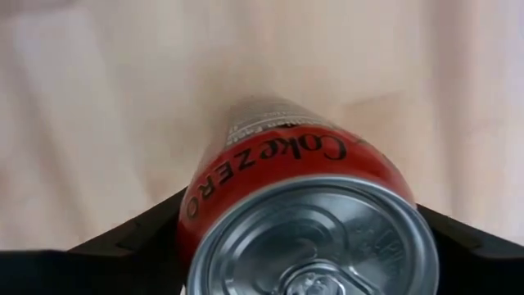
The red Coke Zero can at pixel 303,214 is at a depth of 6.4 cm.
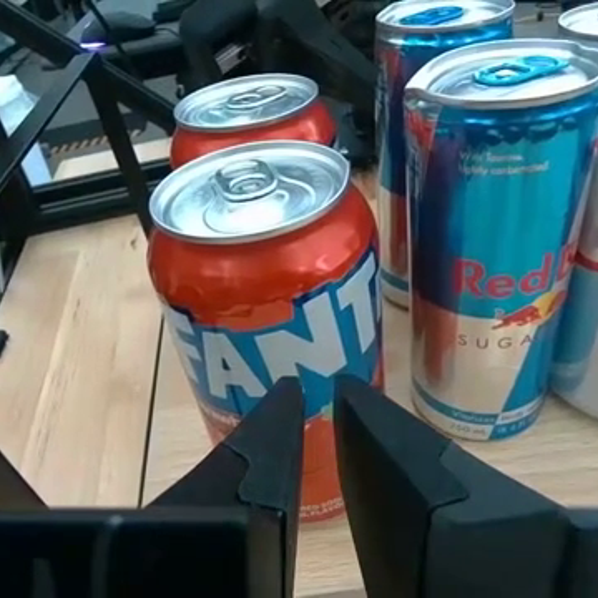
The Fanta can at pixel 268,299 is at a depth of 12.8 cm.
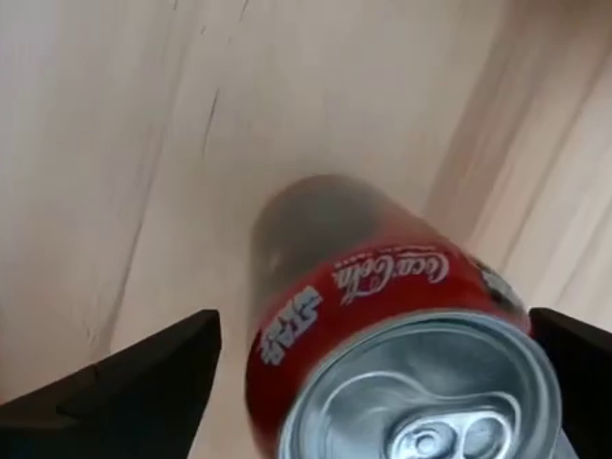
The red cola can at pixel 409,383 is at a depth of 8.4 cm.
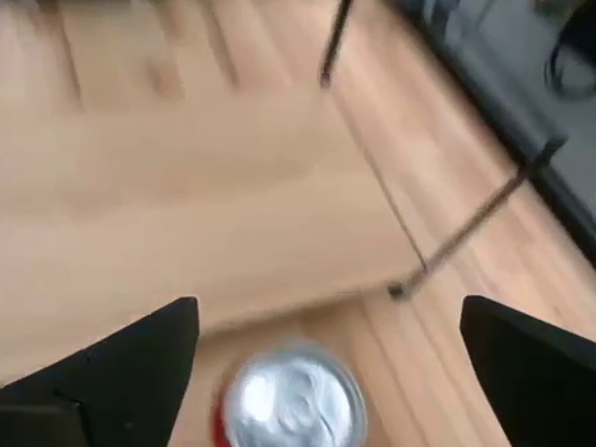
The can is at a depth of 16.8 cm.
